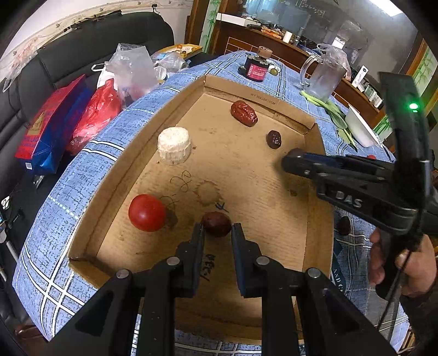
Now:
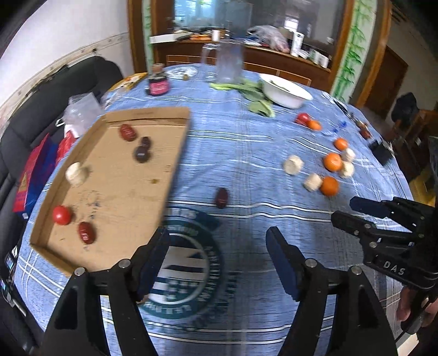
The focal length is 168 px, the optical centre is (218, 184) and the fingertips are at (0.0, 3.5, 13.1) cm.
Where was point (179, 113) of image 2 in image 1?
[305, 120]
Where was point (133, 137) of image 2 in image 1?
[254, 122]
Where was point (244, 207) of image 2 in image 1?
[352, 236]
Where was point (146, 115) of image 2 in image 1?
[266, 103]
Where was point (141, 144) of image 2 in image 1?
[270, 138]
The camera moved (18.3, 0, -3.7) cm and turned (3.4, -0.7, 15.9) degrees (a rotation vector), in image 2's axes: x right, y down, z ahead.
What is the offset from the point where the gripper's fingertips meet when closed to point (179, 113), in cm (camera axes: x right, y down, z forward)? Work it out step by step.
In image 1: (305, 120)
Lens distortion: too large to triangulate
Depth by eye ≈ 28.2 cm
Right of the camera ≈ -7.0 cm
Down from the camera ≈ -12.9 cm
Offset = (right, down, depth) − fingertips = (-7.0, -12.9, 28.2) − (0.0, 3.5, 13.1) = (-7.0, -16.4, 15.1) cm
Between the fingers? no
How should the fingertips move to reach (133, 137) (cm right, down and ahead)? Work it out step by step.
In image 1: (254, 122)
Lens distortion: too large to triangulate
Depth by eye ≈ 26.7 cm
Right of the camera ≈ -15.3 cm
Down from the camera ≈ -8.5 cm
Offset = (right, down, depth) − fingertips = (-15.3, -8.5, 26.7) − (0.0, 3.5, 13.1) = (-15.3, -12.0, 13.6) cm
Between the fingers? no
